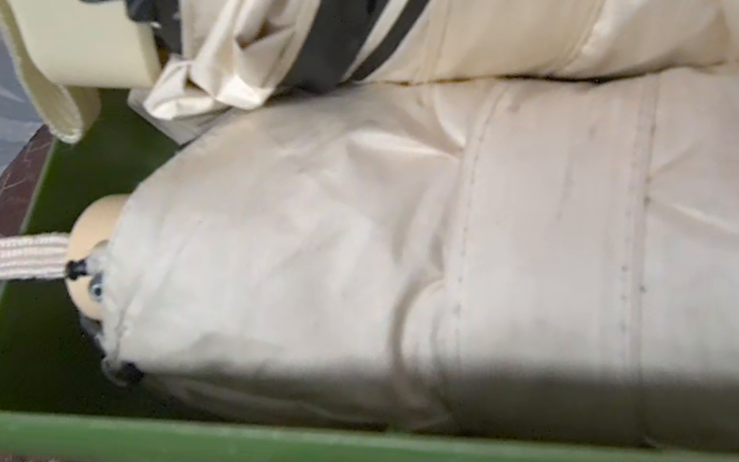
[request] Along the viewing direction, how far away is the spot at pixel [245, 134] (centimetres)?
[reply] 12.1 cm
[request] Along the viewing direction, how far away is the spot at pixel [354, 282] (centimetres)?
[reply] 10.6 cm
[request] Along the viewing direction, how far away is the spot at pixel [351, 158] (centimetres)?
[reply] 11.0 cm
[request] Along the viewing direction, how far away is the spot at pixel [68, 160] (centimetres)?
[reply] 17.0 cm
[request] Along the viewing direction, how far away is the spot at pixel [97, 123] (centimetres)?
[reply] 17.4 cm
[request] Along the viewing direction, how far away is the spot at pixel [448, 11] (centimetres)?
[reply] 10.1 cm
